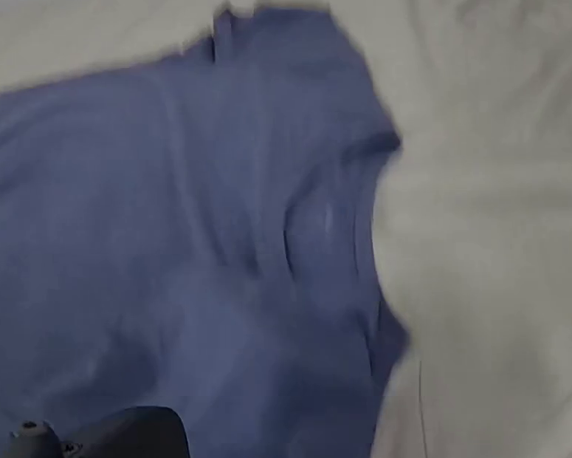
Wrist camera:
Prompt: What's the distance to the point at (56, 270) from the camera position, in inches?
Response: It's roughly 13.0in from the lens.

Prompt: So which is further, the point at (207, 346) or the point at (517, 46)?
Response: The point at (517, 46) is the more distant one.

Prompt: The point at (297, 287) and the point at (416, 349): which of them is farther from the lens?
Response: The point at (297, 287) is farther.

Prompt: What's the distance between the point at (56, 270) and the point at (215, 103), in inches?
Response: Straight line: 9.0in.

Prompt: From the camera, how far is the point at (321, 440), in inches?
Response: 8.7in or so.

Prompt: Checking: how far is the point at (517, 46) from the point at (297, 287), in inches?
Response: They're about 16.5in apart.

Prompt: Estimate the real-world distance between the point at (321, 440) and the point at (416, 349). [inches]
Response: Close to 3.2in.

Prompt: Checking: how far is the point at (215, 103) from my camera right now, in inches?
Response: Depth: 17.0in.

